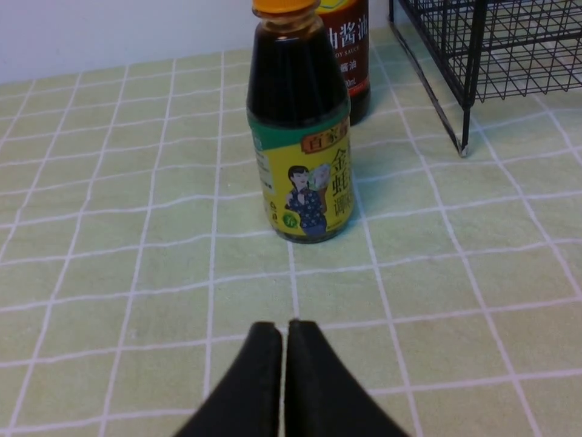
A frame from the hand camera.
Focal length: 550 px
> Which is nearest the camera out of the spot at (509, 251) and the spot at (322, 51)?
spot at (322, 51)
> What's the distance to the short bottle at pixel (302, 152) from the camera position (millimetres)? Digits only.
295
